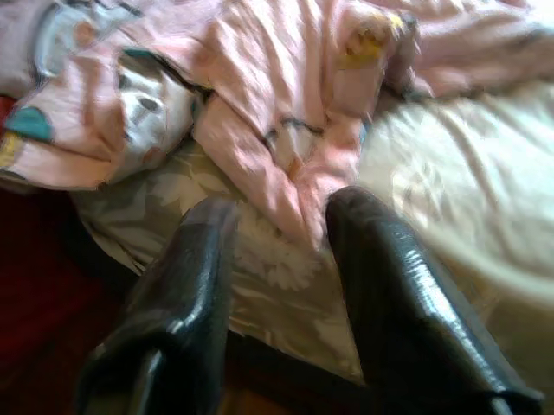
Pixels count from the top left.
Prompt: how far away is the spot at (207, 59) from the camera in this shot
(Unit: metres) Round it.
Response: 0.35 metres

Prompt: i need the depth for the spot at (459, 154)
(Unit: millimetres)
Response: 354 millimetres

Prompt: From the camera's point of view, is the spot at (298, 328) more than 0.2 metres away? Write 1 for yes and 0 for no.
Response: 1

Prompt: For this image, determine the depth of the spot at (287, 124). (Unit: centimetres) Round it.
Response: 33 centimetres

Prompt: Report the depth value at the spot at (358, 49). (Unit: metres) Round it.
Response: 0.33 metres

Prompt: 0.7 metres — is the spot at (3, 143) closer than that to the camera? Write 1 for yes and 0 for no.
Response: 1

